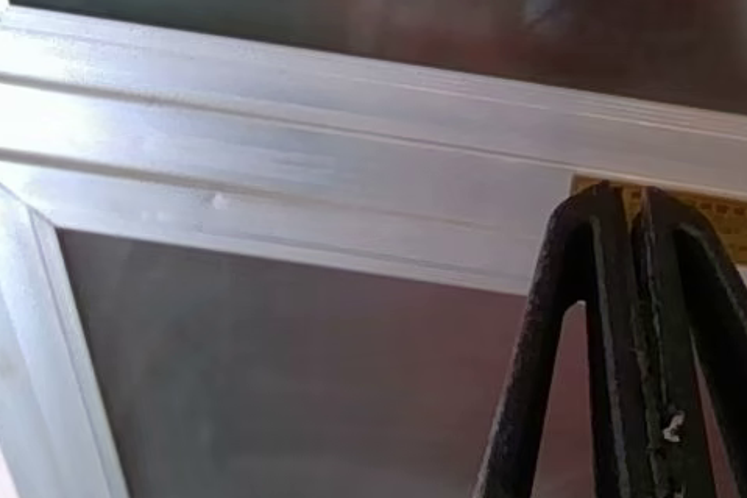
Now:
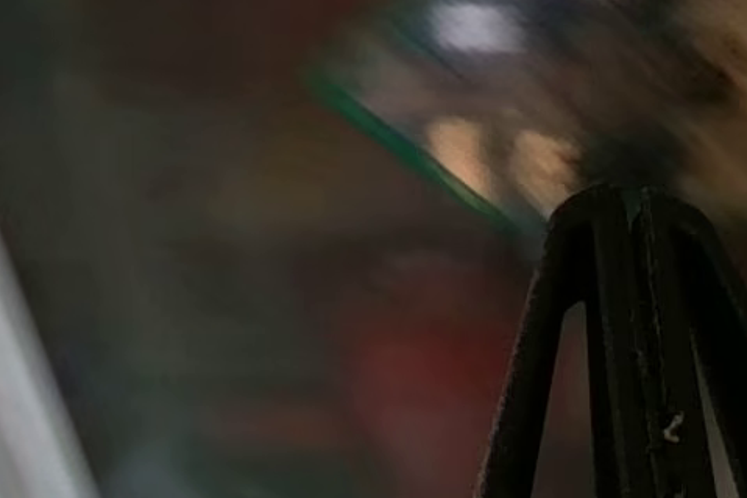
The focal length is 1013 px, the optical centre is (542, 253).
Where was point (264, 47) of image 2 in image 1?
out of view
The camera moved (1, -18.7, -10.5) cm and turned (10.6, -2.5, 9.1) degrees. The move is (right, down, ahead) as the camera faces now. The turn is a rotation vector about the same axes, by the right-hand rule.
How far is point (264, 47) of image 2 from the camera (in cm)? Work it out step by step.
In image 1: out of view, so can't triangulate
Depth by eye ~ 36.1 cm
